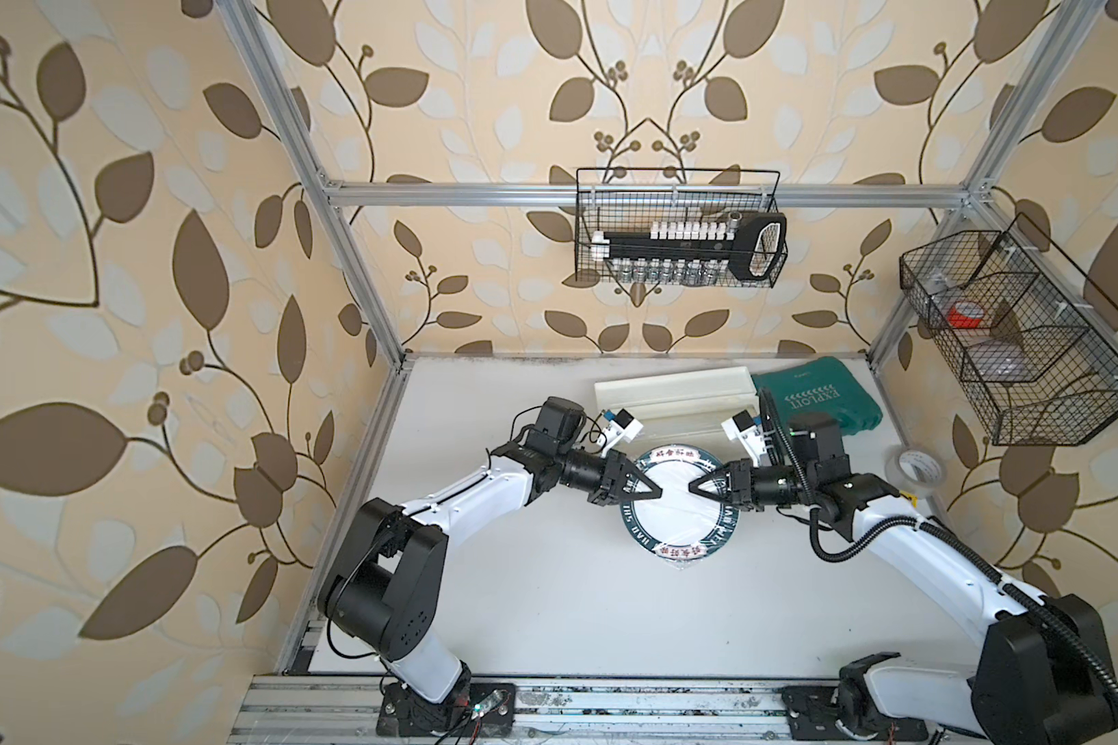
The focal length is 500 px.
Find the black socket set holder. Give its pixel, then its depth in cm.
(752, 246), 85.6 cm
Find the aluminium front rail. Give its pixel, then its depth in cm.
(265, 713), 76.7 cm
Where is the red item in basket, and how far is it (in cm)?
(968, 315), 82.4 cm
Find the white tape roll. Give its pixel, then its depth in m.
(911, 468), 1.024 m
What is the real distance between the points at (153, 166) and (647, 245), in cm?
66.1
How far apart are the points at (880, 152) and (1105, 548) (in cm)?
70.4
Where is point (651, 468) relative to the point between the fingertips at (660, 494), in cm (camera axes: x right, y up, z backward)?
-1.3, 3.9, -1.1
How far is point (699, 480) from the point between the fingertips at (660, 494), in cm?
6.4
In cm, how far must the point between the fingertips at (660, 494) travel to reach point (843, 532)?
26.3
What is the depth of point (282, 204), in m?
0.86
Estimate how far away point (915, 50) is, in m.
0.78
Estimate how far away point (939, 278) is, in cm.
88.0
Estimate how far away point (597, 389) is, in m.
1.06
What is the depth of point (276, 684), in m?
0.80
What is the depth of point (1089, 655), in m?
0.39
